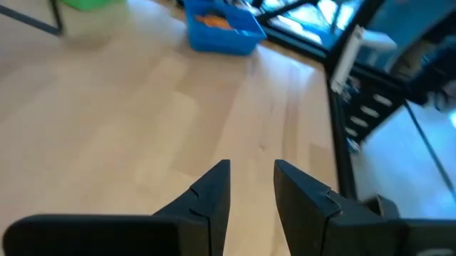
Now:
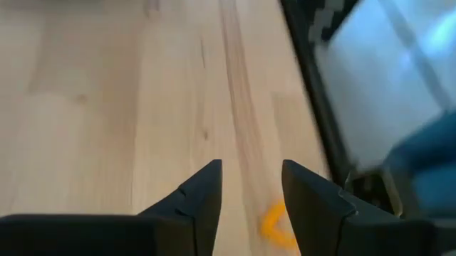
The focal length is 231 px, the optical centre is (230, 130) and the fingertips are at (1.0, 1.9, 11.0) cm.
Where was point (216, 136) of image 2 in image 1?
[269, 151]
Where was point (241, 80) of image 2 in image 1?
[292, 128]
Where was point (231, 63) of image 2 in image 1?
[287, 118]
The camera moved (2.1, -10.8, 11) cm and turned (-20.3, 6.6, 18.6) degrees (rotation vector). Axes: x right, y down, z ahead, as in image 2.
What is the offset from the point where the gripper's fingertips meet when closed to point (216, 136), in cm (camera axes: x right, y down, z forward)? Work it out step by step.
In image 1: (269, 151)
Lens distortion: small
With the camera's turn undone = (269, 151) rotated by (20.3, -6.6, -18.6) degrees = (234, 60)
Disparity in y = 60 - 136 = -76 px
Pixels from centre = 60 - 130 = -70 px
Depth = (focal length * move down - pixels from centre * move ahead) / disparity = (231 * (-10.8) - (-70) * 11) / (-76) = (-2494.8 - (-770)) / (-76) = -1724.8 / (-76) = 22.7 cm
Right of the camera = (x - centre x) * depth / focal length = (216 - 230) * 22.7 / 231 = -1.4 cm
Down from the camera = (y - centre y) * depth / focal length = (136 - 130) * 22.7 / 231 = 0.6 cm
From the fingertips = (right, down, depth) - fingertips = (-1.4, 0.6, 22.7) - (1.0, 1.9, 11.0) = (-2.4, -1.3, 11.7) cm
If I closed now, would that point be between the fingertips? no
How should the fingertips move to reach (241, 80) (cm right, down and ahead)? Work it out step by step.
In image 1: (292, 128)
Lens distortion: small
With the camera's turn undone = (292, 128) rotated by (20.3, -6.6, -18.6) degrees = (250, 28)
Disparity in y = 28 - 80 = -52 px
Pixels from centre = 28 - 130 = -102 px
Depth = (focal length * move down - pixels from centre * move ahead) / disparity = (231 * (-10.8) - (-102) * 11) / (-52) = (-2494.8 - (-1122)) / (-52) = -1372.8 / (-52) = 26.4 cm
Right of the camera = (x - centre x) * depth / focal length = (241 - 230) * 26.4 / 231 = 1.3 cm
Down from the camera = (y - centre y) * depth / focal length = (80 - 130) * 26.4 / 231 = -5.7 cm
From the fingertips = (right, down, depth) - fingertips = (1.3, -5.7, 26.4) - (1.0, 1.9, 11.0) = (0.3, -7.6, 15.4) cm
If I closed now, would that point be between the fingertips? no
